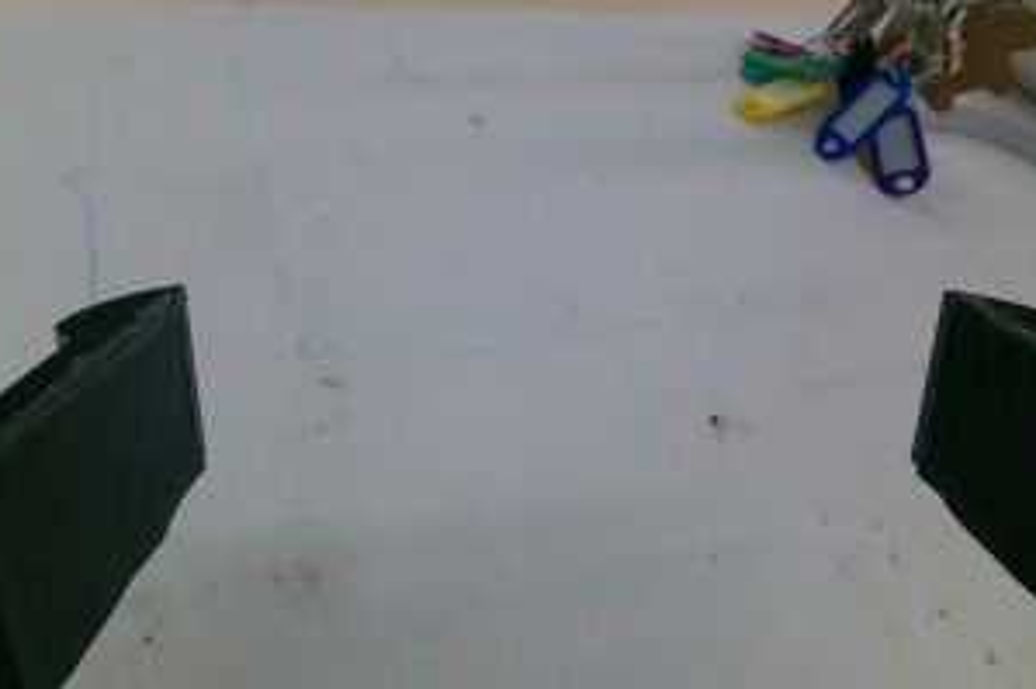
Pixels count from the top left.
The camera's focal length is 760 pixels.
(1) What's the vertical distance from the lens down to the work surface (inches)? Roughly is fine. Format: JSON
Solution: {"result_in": 7}
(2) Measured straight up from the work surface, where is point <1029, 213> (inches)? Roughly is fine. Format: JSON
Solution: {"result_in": 0}
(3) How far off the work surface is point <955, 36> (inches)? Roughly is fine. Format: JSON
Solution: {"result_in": 2}
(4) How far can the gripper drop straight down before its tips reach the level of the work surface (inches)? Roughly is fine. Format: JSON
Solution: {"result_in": 4}
